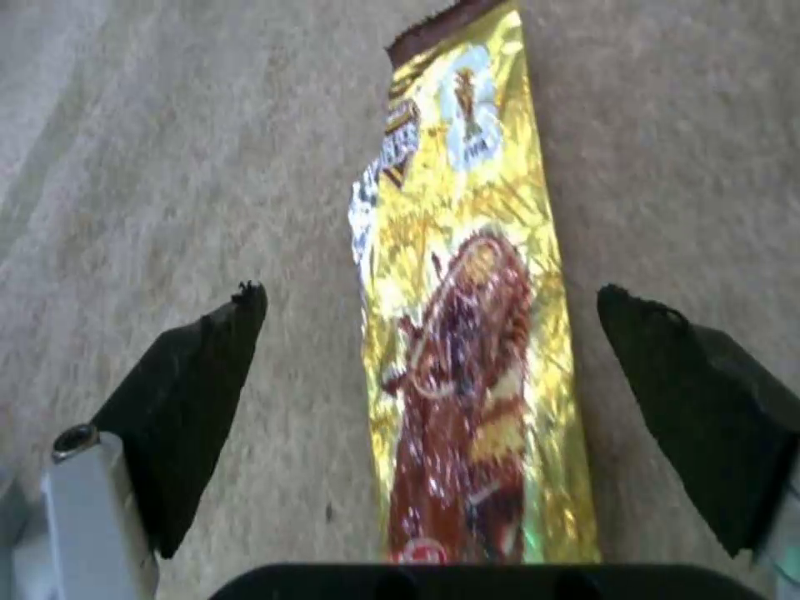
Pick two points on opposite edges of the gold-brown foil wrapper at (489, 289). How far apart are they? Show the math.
Physical size ≈ 6.9 cm
Edge pixels: (364, 306), (561, 280)
Size in pixels = sqrt((561 - 364)^2 + (306 - 280)^2) = 199 px
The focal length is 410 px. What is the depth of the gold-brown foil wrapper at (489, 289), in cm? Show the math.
Distance = focal length * physical size / size in pixels = 410 * 6.9 / 199 = 14.2 cm
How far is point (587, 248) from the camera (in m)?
0.136
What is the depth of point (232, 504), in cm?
18.0
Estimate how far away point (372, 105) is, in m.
0.177
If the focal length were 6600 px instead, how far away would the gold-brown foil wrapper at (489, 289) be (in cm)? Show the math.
Distance = focal length * physical size / size in pixels = 6600 * 6.9 / 199 = 228.8 cm
